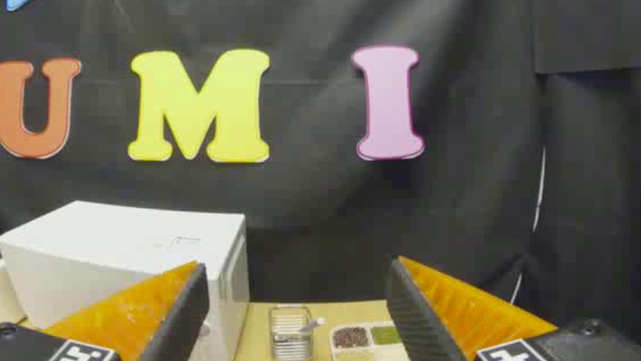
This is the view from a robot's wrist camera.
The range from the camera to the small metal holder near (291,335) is 628 mm.
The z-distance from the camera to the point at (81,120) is 742 mm.
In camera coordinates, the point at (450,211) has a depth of 903 mm.
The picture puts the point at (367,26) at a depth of 783 mm.
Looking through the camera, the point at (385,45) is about 793 mm away.
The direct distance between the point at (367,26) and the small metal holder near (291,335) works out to 767 mm.
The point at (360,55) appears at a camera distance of 798 mm.
